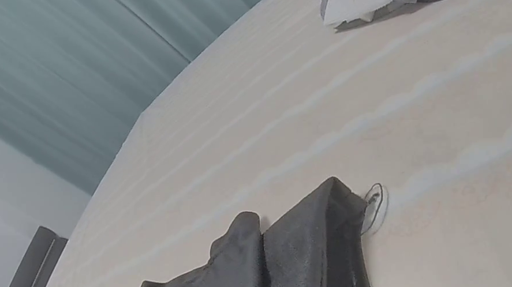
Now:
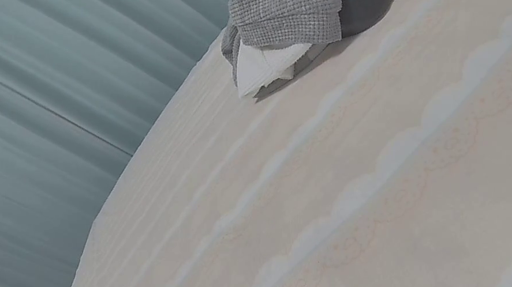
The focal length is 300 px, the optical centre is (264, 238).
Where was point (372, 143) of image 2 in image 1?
[413, 76]
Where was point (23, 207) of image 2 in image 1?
[73, 89]
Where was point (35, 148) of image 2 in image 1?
[97, 34]
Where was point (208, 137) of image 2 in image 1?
[285, 51]
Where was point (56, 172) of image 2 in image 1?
[113, 61]
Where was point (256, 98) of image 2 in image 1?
[337, 29]
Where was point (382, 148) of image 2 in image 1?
[419, 80]
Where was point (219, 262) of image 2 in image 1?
[283, 136]
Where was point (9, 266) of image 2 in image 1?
[47, 143]
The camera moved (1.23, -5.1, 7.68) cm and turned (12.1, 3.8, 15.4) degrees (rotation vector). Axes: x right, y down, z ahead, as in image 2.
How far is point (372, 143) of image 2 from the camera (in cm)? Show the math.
In image 1: (413, 76)
Lens distortion: too large to triangulate
Depth by eye ≈ 13.8 cm
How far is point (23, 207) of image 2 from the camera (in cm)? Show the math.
In image 1: (73, 89)
Lens distortion: too large to triangulate
Depth by eye ≈ 155.6 cm
